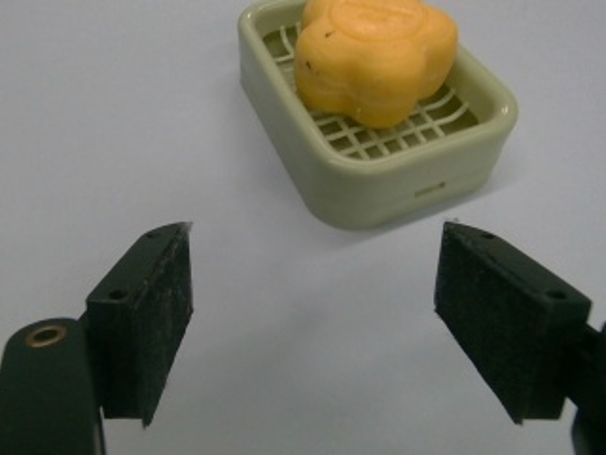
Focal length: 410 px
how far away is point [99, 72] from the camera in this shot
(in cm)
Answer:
about 22.1cm
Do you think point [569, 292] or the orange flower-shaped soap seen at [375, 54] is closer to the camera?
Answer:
point [569, 292]
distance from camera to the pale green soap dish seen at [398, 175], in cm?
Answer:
about 14.8cm
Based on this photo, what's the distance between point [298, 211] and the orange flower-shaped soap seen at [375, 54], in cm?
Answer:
about 6.6cm
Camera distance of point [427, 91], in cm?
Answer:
about 17.0cm
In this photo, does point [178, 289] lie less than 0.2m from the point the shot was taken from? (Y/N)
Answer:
Y
